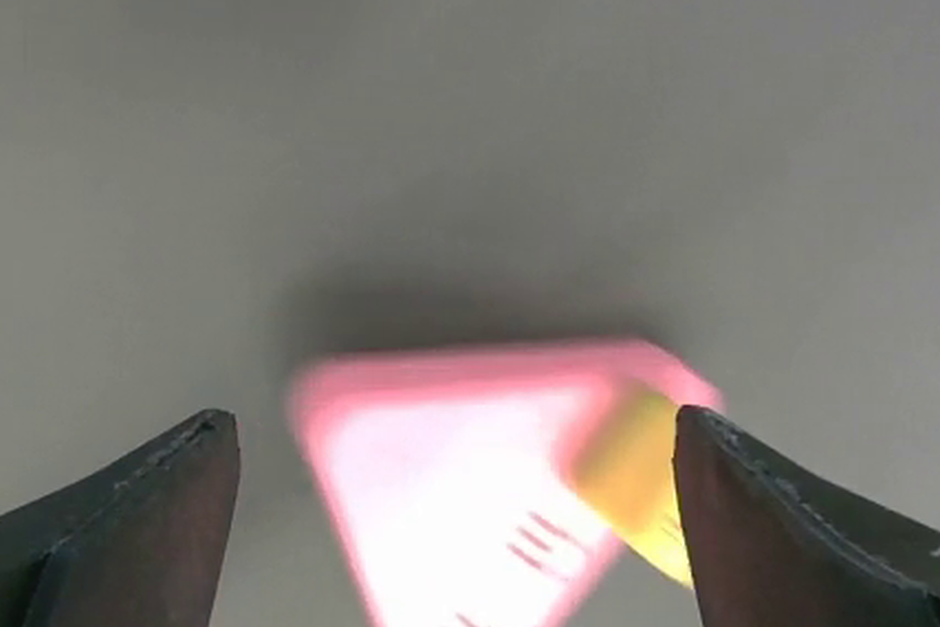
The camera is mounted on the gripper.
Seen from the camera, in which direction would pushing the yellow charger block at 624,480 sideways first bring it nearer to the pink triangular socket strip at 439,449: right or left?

left

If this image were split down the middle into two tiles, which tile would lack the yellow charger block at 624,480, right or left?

left

